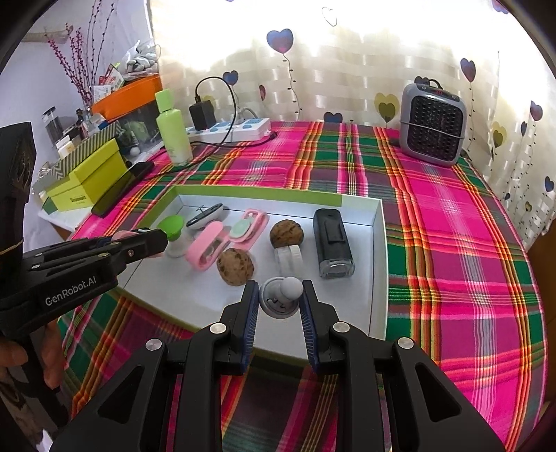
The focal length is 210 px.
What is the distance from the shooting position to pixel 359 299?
152 mm

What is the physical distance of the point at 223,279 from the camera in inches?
6.70

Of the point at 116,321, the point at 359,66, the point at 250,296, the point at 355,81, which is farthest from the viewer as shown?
the point at 355,81

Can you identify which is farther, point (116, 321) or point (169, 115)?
point (169, 115)

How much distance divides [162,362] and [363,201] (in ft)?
0.62

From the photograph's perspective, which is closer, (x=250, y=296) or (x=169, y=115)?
(x=250, y=296)

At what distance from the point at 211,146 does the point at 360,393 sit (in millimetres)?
461

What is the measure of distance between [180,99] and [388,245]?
25.37 inches

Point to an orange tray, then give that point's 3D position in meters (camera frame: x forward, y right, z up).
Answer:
(129, 90), at (0.359, -0.380, 0.368)

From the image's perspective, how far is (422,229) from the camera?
0.19 m

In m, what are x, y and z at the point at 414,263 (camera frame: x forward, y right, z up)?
(0.166, 0.126, -0.027)

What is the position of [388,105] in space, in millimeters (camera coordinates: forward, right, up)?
(383, 262, 299)

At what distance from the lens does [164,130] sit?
0.31 meters

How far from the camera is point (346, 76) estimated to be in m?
0.37

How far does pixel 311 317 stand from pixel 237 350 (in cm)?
3.4

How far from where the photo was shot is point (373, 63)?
0.33 metres

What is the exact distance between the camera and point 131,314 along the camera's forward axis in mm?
163

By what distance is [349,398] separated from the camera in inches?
1.71
